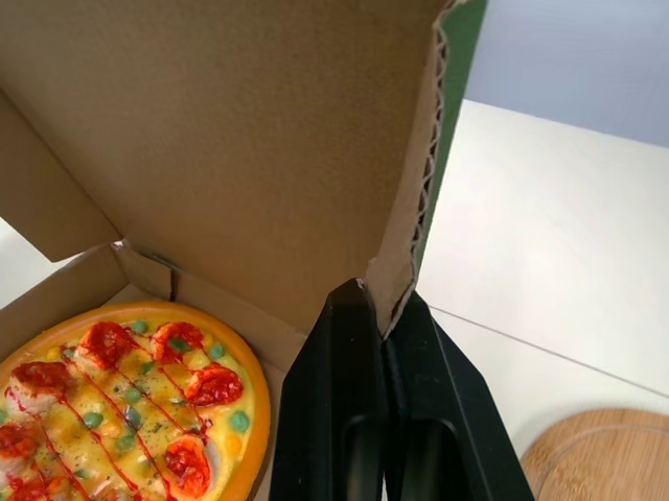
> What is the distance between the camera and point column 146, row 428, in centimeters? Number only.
22.6
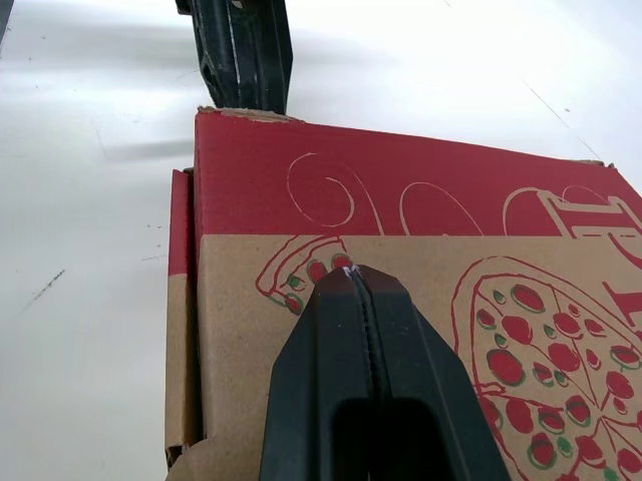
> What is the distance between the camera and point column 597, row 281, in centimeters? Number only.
14.0
